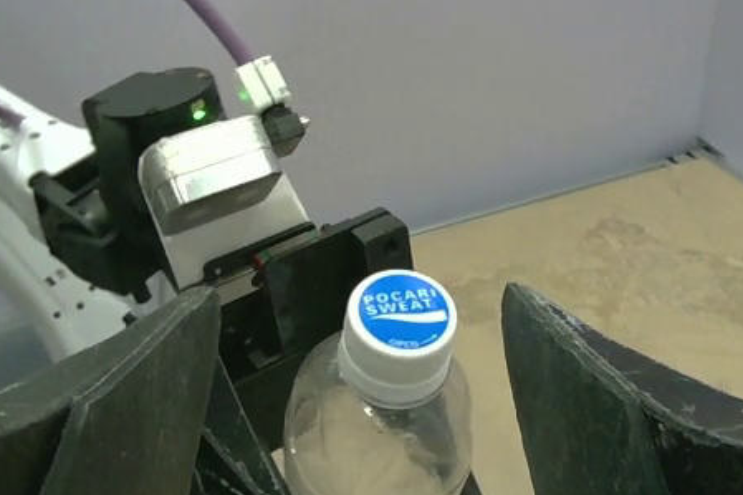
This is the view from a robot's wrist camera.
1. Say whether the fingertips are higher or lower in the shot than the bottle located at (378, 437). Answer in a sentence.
The fingertips are higher in the shot.
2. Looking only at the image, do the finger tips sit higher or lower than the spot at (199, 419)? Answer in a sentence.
In the image, the finger tips appear higher than the spot at (199, 419).
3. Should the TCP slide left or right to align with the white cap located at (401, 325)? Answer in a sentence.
Measured against the claw, the white cap located at (401, 325) lies right.
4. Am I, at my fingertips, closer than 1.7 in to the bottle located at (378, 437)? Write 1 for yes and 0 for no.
0
